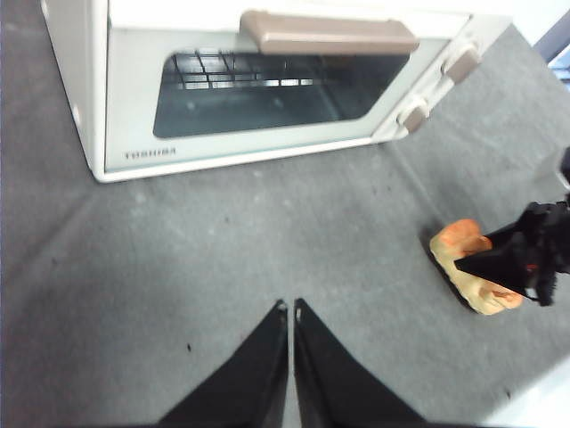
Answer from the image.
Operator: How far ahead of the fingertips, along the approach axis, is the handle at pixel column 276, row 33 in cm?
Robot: 14.6 cm.
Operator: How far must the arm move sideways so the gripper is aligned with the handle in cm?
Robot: 0.9 cm to the left.
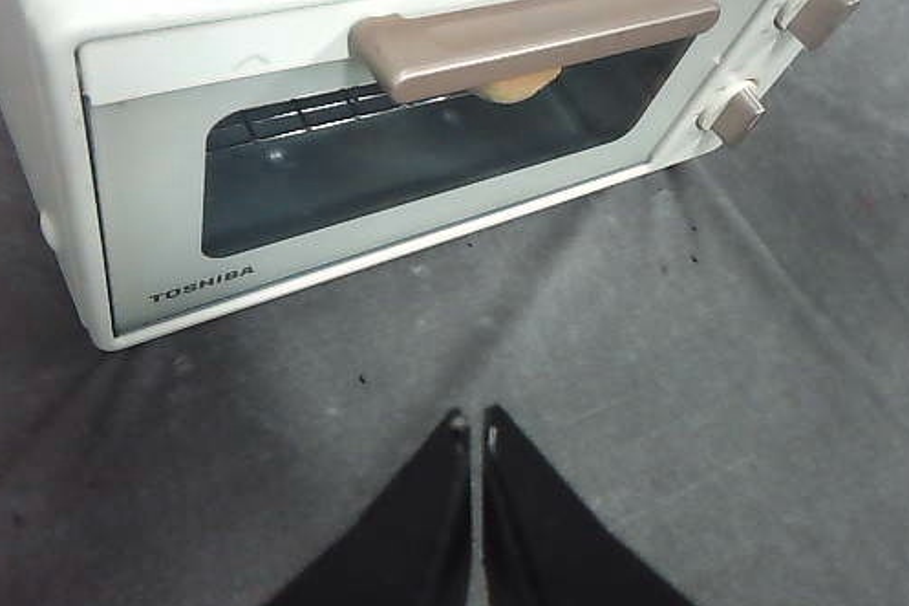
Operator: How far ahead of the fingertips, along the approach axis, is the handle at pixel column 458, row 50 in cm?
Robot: 14.1 cm.
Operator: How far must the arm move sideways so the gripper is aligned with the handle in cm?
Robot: 0.6 cm to the left.
